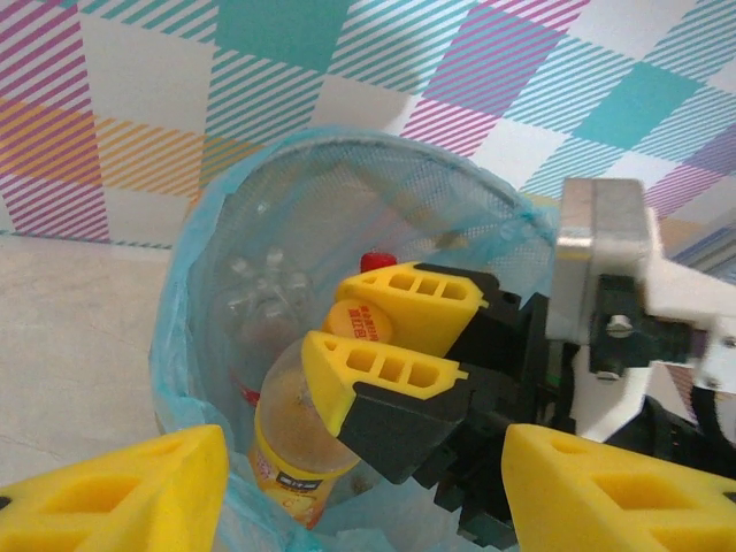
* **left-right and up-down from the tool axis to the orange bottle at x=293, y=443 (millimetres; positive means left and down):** 34, 99
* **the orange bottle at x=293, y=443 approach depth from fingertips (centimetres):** 9.7
